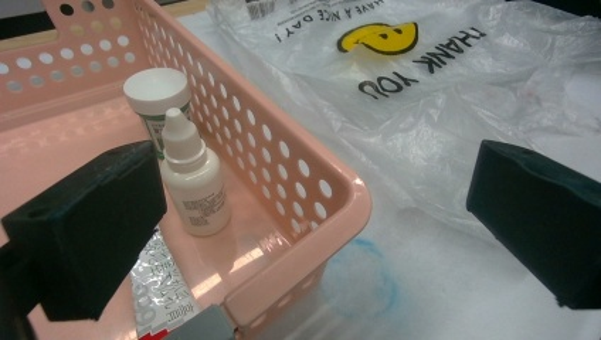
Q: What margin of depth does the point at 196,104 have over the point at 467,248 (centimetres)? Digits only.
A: 3.5
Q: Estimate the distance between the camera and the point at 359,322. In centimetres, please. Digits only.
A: 16.0
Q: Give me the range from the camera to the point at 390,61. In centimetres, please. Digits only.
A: 33.0
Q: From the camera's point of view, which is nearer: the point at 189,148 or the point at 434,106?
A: point at 189,148
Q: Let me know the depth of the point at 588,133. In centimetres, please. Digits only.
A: 27.4
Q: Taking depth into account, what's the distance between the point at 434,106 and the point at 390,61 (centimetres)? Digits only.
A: 7.8
